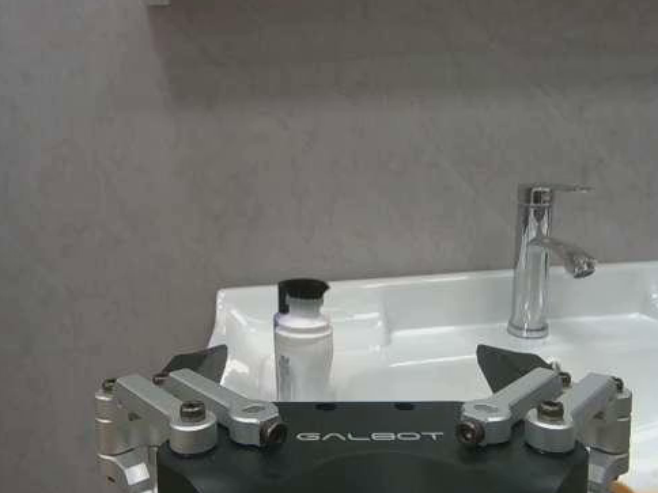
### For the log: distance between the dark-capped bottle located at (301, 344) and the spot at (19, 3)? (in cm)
60 cm

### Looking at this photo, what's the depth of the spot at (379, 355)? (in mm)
651 mm

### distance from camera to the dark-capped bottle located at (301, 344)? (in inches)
14 in

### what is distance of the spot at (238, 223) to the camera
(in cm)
72 cm

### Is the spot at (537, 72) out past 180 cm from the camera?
no

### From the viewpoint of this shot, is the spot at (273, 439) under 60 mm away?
no

